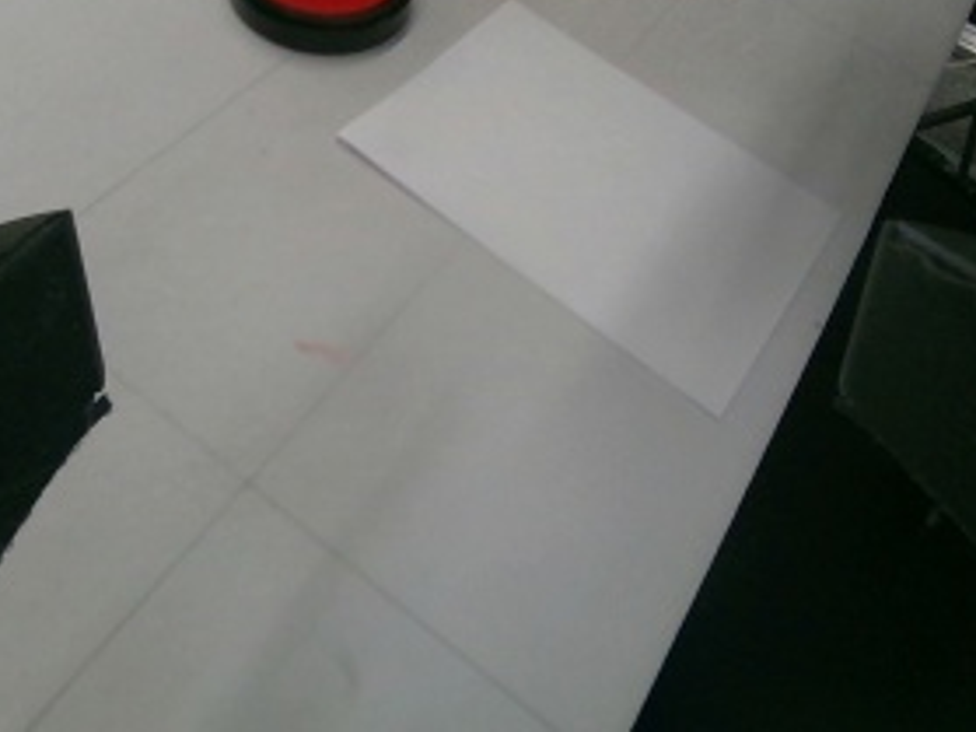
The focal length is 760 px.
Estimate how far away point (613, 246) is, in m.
0.248
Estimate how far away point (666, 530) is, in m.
0.202
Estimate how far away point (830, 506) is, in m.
0.224
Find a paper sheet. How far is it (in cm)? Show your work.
Pixel: (596, 197)
Endpoints: (420, 75), (781, 316)
Size in the image = √((781 − 420)² + (316 − 75)²) = 434 px
True size ≈ 14.8 cm
Depth = focal length × true size / size in the image = 760 × 14.8 / 434 = 25.9 cm
